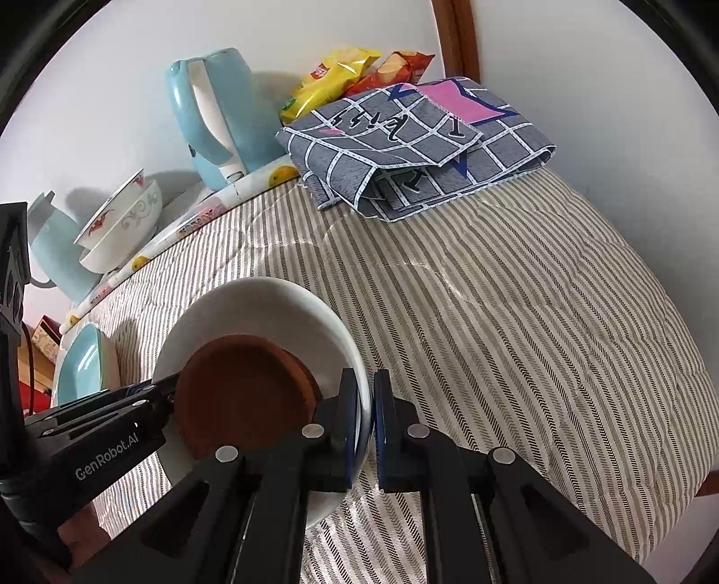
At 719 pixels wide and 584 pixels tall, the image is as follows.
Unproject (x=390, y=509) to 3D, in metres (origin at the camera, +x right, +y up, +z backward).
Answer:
(0.014, -0.112, -0.122)

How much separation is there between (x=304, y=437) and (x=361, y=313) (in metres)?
0.124

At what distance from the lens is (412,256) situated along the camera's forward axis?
0.209 metres

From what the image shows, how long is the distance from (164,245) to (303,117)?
248mm

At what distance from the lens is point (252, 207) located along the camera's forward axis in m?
0.303

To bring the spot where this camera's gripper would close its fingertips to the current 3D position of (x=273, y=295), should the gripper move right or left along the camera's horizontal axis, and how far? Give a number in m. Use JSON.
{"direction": "left", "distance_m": 0.045}

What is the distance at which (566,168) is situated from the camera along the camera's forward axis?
0.315m

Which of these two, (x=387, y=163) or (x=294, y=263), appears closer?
(x=387, y=163)

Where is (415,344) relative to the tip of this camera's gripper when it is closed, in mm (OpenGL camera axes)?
(31, 12, -43)

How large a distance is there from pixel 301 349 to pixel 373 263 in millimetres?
104

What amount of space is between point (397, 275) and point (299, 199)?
15.8 centimetres

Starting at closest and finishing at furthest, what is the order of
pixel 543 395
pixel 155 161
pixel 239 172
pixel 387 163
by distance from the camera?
pixel 543 395 < pixel 387 163 < pixel 239 172 < pixel 155 161

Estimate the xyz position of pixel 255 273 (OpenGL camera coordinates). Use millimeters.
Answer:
(-98, 29, -235)

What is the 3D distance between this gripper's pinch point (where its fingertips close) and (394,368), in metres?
0.041

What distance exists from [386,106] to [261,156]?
176 millimetres

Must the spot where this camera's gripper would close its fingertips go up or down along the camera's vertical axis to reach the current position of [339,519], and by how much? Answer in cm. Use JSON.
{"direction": "down", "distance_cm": 8.5}

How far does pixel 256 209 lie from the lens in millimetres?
297

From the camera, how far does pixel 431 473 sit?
2.36 inches

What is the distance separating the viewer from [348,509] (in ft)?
0.412

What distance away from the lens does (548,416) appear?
12.8cm

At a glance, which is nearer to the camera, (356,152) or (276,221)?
(356,152)

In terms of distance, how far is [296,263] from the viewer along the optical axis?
0.232m

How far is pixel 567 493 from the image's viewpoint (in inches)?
3.90

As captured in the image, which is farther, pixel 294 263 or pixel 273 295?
pixel 294 263

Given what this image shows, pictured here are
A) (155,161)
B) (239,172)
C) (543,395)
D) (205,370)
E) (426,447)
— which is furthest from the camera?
(155,161)

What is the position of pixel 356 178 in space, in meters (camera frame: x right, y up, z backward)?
(-0.007, 0.095, -0.192)

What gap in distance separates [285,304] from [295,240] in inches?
5.51
